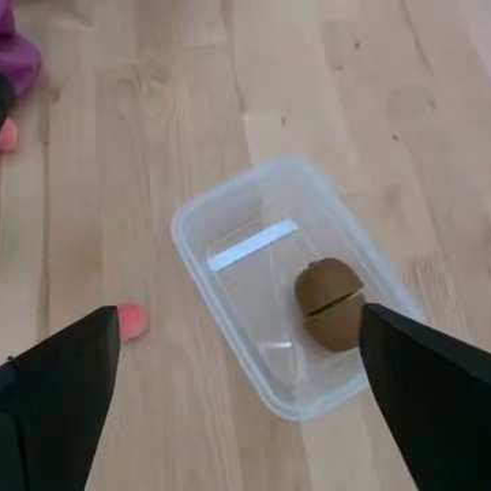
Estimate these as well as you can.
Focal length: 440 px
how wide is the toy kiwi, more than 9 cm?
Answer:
no
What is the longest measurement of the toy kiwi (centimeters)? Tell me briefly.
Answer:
About 6.4 cm, I think.
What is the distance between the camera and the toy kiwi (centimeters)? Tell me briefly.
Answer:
About 30.9 cm from the camera.
